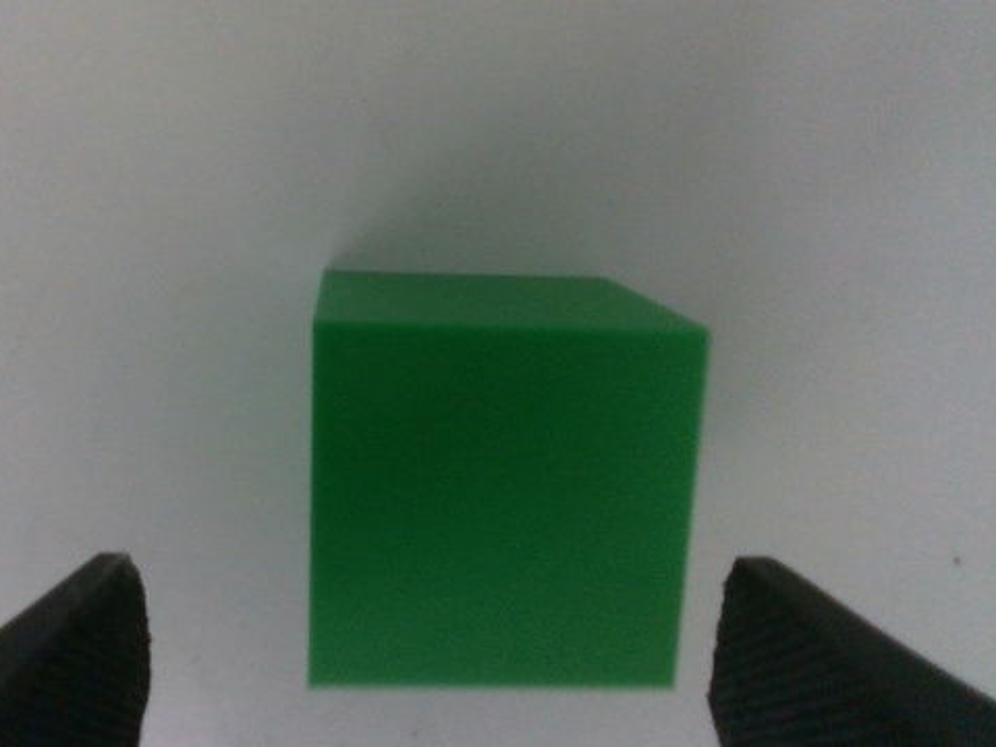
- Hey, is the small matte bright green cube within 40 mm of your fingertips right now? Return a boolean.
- True
